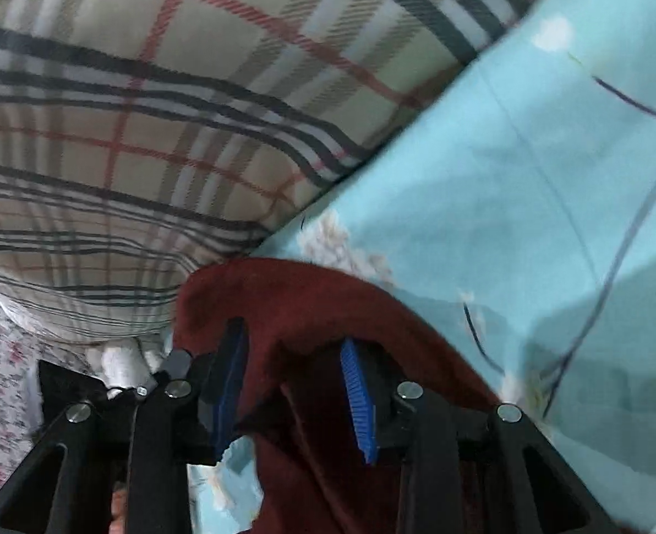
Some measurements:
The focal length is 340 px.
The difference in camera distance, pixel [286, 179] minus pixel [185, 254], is -73 mm.
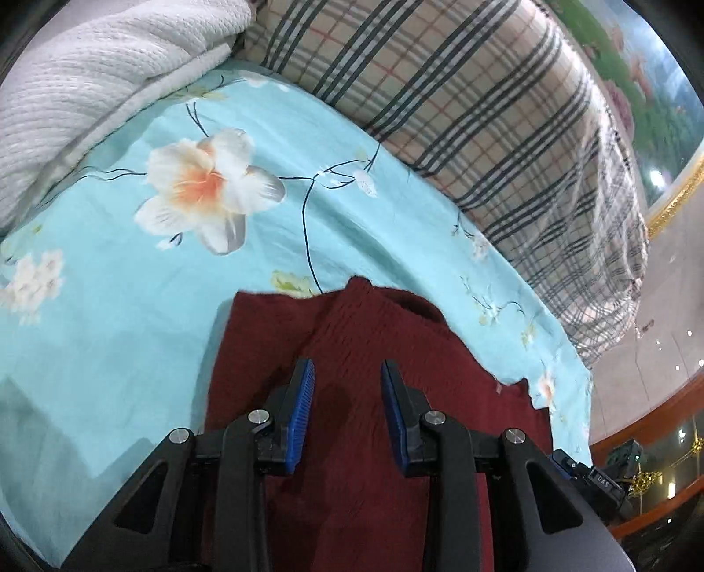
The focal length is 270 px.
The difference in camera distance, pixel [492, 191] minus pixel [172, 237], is 193 mm.
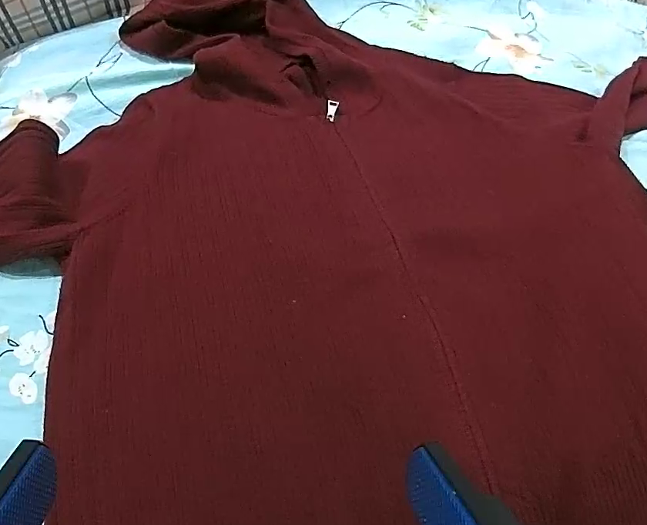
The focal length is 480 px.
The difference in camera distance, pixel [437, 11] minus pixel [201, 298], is 289 mm.
